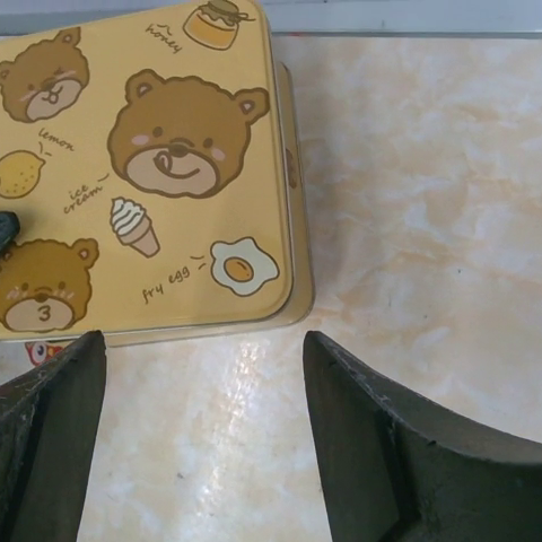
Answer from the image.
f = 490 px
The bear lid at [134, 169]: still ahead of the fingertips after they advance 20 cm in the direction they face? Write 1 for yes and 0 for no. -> 0
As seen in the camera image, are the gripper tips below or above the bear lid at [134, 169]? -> below
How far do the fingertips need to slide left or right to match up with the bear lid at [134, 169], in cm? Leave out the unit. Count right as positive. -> -3.9
